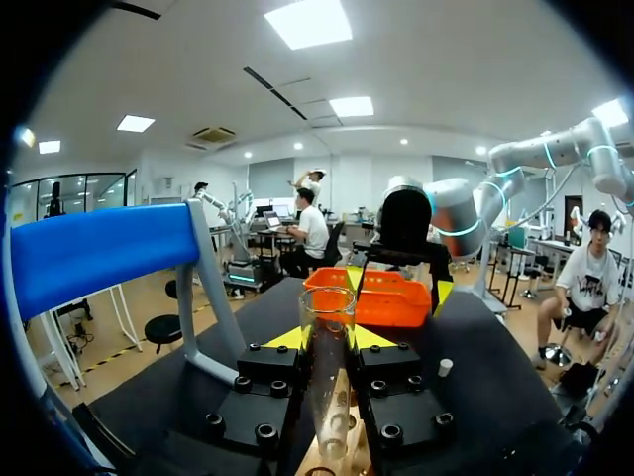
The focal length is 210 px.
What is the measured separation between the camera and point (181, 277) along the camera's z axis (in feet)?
0.76

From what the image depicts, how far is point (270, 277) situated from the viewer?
2723 millimetres

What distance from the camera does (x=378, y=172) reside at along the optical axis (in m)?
4.91

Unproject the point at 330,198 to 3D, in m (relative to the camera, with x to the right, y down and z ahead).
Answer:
(0.074, -1.267, 5.298)

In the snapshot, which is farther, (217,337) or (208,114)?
(208,114)

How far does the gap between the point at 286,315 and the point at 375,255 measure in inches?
12.08

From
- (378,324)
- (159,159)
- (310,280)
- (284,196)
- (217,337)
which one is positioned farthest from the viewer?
(284,196)

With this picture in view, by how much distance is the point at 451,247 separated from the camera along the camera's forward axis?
399 millimetres

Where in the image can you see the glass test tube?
(327, 392)

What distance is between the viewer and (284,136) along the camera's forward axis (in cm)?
370.0

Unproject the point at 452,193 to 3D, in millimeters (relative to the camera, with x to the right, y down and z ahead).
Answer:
(243, -106, 349)

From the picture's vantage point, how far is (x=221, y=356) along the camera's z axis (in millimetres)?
313

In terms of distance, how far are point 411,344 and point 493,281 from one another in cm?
352.4

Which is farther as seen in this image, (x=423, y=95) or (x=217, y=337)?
(x=423, y=95)

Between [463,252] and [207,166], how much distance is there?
569.6 centimetres

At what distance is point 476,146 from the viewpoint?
10.731ft

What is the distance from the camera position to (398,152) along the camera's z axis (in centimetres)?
467.4

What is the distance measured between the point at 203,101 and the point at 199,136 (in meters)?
1.41
